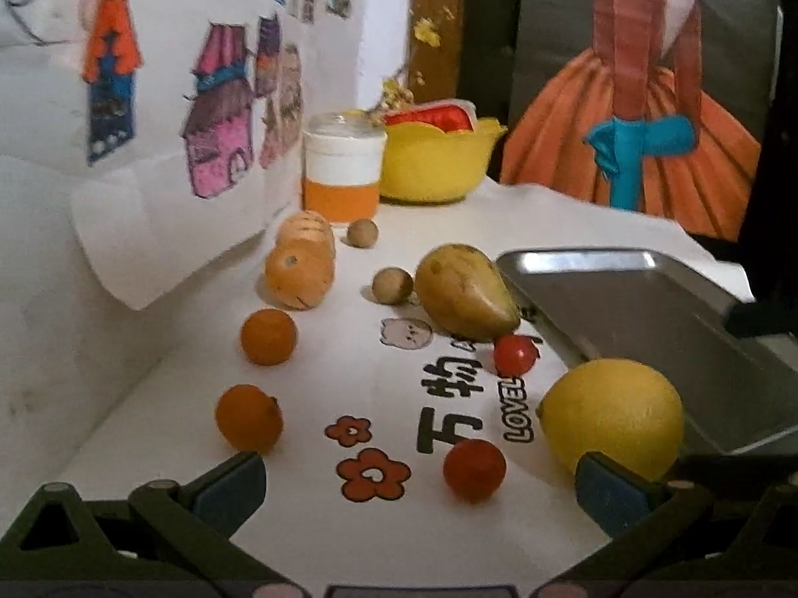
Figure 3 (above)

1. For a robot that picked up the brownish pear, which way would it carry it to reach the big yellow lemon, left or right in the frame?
right
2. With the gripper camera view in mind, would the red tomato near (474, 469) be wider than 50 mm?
no
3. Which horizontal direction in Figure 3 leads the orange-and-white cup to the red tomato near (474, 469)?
right
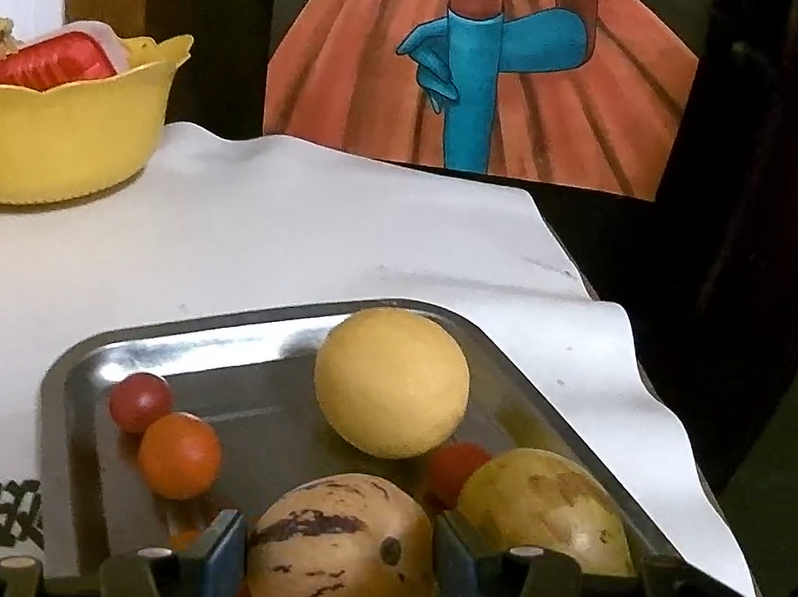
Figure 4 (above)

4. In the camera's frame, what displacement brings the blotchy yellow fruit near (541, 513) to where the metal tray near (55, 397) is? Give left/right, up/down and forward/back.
left: 171 mm, up: 29 mm and forward: 69 mm
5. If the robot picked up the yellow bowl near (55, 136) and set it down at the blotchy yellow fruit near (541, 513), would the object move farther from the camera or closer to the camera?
closer
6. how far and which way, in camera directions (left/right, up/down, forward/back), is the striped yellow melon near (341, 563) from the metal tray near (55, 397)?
right: 115 mm, down: 34 mm and back: 97 mm
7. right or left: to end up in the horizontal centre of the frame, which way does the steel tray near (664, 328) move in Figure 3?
left
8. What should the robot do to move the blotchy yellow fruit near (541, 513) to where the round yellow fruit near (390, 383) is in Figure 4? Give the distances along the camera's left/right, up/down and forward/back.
left: 38 mm, up: 35 mm and forward: 54 mm
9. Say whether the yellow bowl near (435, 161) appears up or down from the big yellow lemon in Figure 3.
up
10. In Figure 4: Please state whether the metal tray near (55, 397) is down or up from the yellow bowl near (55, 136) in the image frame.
down
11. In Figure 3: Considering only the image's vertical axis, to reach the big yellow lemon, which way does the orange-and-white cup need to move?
down
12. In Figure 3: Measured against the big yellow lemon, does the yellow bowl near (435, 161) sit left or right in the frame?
left
